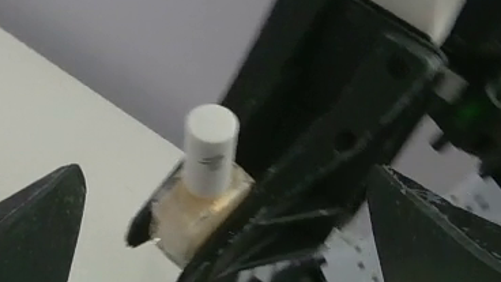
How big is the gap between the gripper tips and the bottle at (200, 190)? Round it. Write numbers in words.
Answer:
three centimetres
